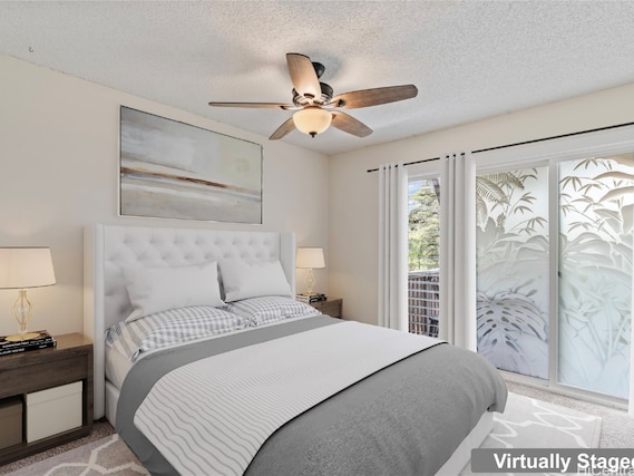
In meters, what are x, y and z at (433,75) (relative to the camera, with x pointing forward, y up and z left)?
(2.55, 1.17, -0.84)

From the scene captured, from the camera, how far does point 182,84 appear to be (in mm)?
2676

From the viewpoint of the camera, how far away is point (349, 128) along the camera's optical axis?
8.49 feet

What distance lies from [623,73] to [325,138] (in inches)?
100

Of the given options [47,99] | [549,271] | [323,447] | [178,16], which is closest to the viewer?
[323,447]

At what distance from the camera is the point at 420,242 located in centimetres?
404

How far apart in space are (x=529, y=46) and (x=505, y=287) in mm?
2166

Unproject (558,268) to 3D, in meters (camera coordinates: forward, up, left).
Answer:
(3.13, -0.27, -2.13)

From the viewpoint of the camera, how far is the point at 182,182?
3.18 m

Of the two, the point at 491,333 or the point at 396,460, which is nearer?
the point at 396,460

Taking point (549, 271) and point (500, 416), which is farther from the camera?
point (549, 271)

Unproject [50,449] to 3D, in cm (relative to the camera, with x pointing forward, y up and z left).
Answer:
(213, -129, 163)

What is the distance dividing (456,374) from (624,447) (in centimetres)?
133

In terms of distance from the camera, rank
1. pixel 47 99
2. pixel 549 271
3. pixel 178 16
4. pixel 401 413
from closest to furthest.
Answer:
pixel 401 413, pixel 178 16, pixel 47 99, pixel 549 271

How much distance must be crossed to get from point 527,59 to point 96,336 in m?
3.43

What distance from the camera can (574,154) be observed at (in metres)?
3.02

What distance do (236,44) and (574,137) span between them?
2.75 meters

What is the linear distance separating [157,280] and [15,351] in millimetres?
884

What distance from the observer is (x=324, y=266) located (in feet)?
13.9

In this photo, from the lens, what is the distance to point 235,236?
348 centimetres

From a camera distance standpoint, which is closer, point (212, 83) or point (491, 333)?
point (212, 83)

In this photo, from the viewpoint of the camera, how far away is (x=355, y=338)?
7.79ft

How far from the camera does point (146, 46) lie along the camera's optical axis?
7.13 ft
